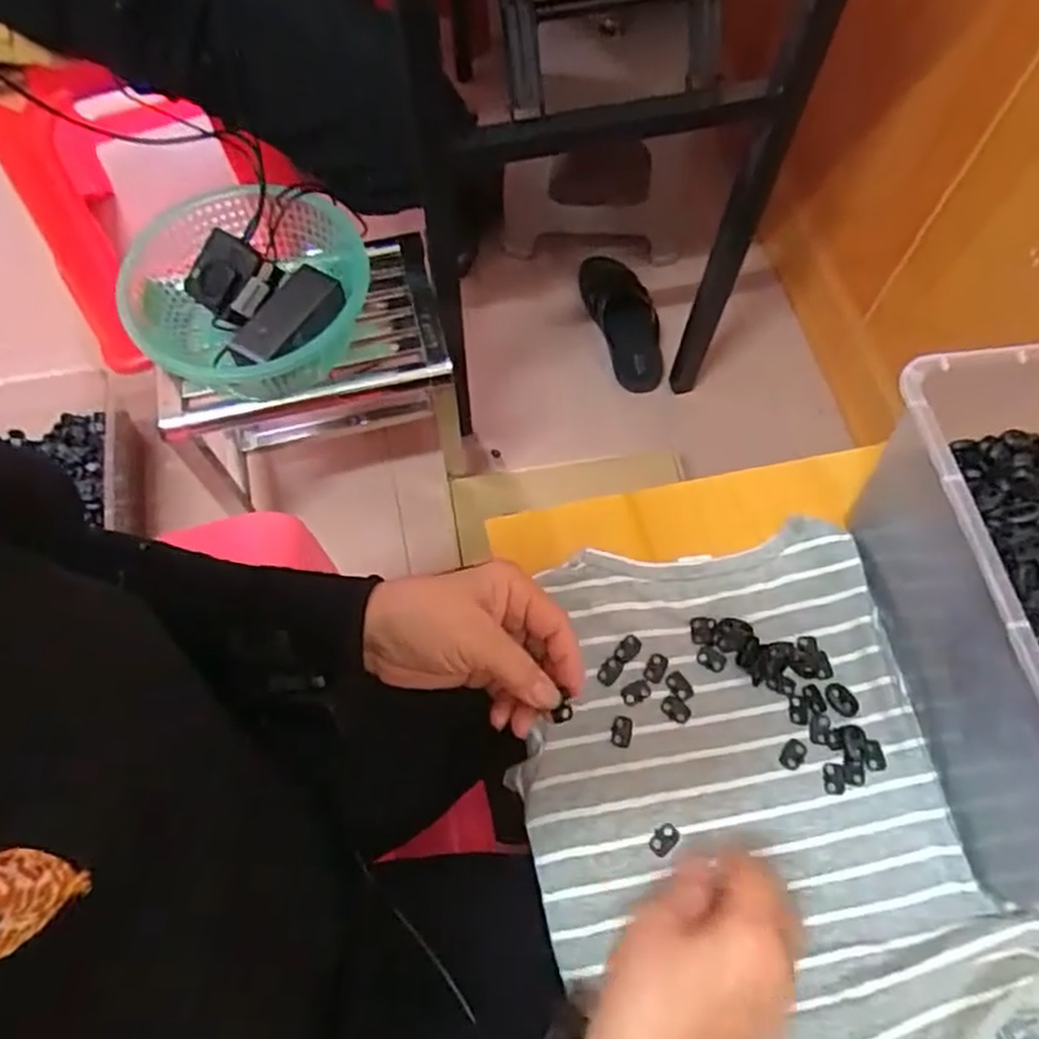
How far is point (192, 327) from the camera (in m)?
0.73
